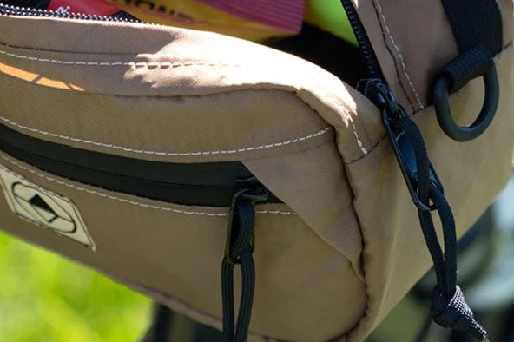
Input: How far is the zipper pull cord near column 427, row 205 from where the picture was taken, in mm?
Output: 476 millimetres
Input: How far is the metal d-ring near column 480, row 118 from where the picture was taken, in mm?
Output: 500 millimetres
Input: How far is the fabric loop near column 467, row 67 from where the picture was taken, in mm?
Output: 499 millimetres
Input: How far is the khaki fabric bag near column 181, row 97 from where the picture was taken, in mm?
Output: 479 millimetres
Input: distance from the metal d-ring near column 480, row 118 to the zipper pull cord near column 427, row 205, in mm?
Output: 41 millimetres
